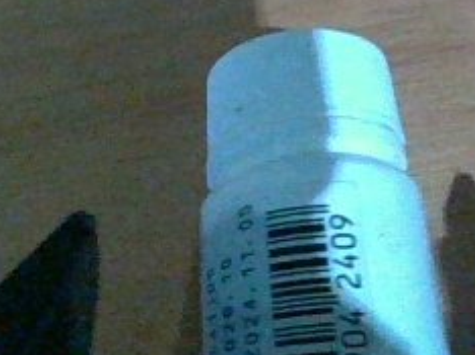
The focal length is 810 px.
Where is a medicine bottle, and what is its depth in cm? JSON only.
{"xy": [329, 276], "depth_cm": 9.3}
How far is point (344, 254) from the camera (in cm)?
9.4
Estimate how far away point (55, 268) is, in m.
0.085
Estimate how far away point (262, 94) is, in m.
0.109
